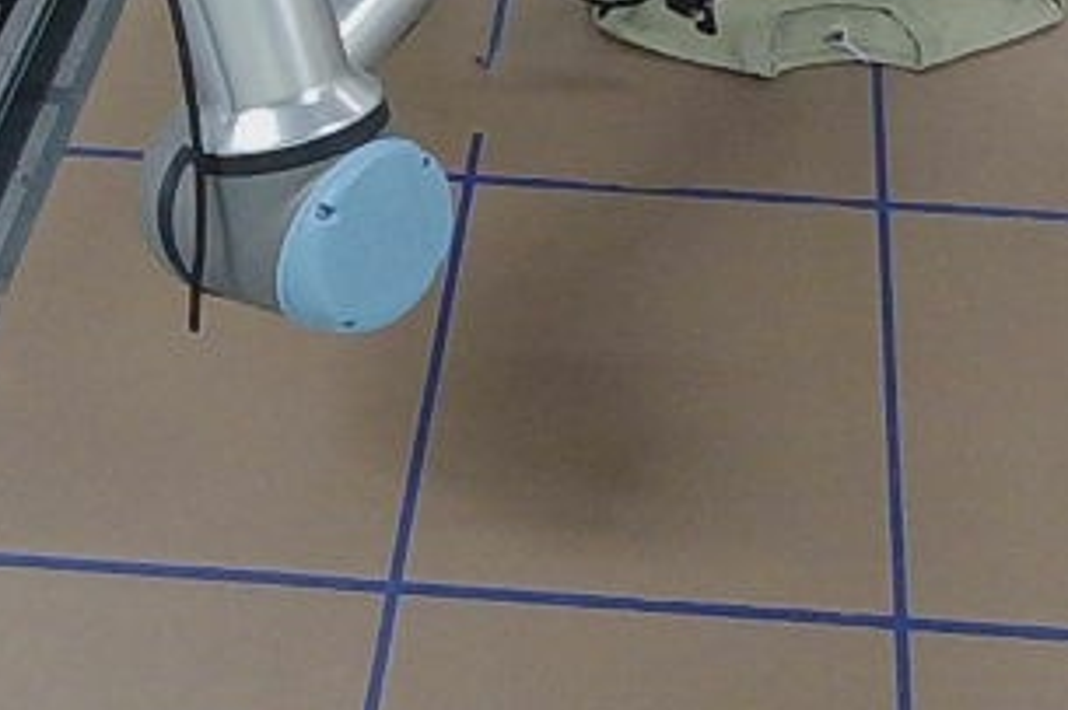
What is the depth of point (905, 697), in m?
0.97
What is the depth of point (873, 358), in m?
1.14
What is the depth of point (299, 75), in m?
0.71
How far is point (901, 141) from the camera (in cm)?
127.8
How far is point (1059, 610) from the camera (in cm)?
100.9
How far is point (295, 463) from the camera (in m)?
1.08
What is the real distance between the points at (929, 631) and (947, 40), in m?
0.62
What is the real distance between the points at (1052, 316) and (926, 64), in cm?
30.8
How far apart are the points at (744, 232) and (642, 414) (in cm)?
21.1
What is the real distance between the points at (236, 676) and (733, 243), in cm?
55.8
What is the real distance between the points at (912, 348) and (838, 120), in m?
0.27
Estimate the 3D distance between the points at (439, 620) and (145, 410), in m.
0.32
